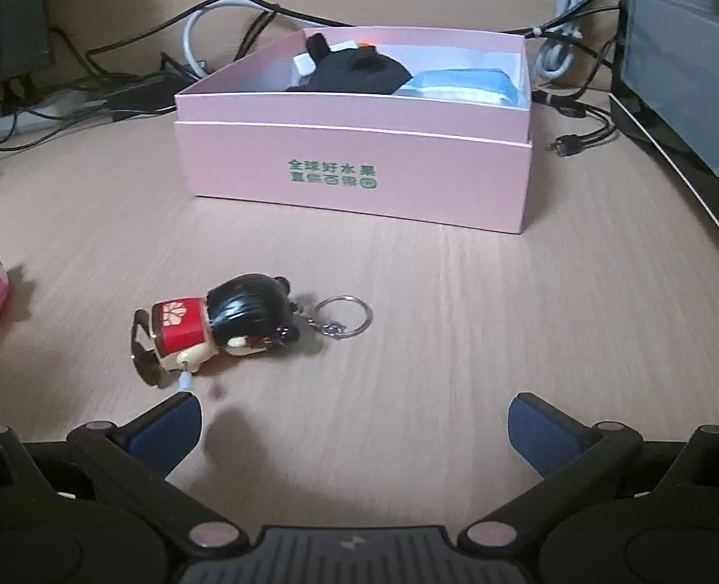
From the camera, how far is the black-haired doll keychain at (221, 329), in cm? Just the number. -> 17
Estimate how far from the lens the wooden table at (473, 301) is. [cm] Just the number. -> 20
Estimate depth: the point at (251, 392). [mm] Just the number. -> 169
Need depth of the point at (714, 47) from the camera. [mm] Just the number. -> 182
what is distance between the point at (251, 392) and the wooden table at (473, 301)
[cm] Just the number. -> 10
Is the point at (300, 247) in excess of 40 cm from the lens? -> no
